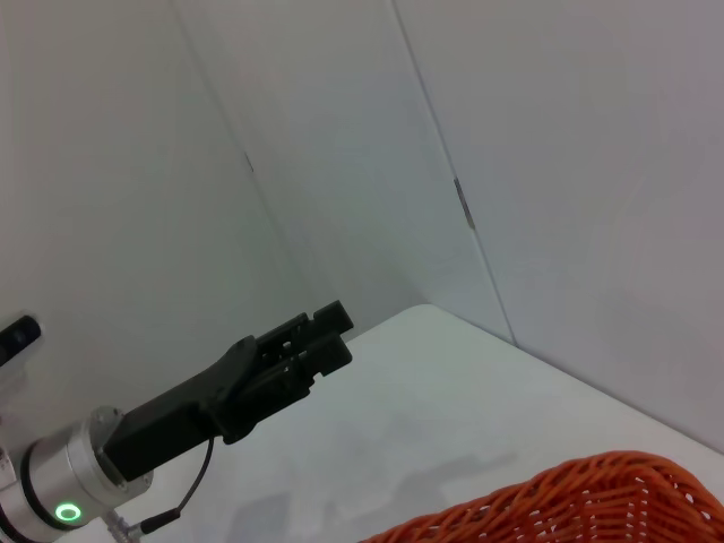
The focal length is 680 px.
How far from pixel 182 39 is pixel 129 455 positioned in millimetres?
744

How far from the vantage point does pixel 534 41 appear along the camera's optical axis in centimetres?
44.3

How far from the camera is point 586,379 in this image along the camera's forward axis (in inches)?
23.74

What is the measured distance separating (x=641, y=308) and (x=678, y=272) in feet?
0.184

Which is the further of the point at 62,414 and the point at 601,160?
the point at 62,414

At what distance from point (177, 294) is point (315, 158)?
0.328m

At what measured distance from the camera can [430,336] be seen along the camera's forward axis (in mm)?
803

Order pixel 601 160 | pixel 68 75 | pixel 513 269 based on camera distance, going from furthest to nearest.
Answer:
pixel 68 75 → pixel 513 269 → pixel 601 160

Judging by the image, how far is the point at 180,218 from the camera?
1.048 metres

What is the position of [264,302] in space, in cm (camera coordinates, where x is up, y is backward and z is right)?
(-5.0, -115.6, -17.8)

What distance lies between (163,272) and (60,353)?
7.33 inches

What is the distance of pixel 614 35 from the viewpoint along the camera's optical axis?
0.381 m

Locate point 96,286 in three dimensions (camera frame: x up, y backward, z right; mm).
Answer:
(-20, -1013, -401)

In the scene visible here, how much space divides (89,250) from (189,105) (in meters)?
0.255

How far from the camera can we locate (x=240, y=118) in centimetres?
105.7

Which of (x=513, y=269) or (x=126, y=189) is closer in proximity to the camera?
(x=513, y=269)

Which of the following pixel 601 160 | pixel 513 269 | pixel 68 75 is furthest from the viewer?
pixel 68 75

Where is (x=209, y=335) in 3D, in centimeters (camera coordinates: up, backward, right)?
(-10.2, -112.1, -26.1)

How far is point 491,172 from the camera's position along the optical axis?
575 millimetres

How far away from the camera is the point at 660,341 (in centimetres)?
47.7

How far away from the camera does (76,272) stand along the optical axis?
994mm

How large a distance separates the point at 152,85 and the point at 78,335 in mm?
380

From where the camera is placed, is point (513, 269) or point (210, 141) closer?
point (513, 269)
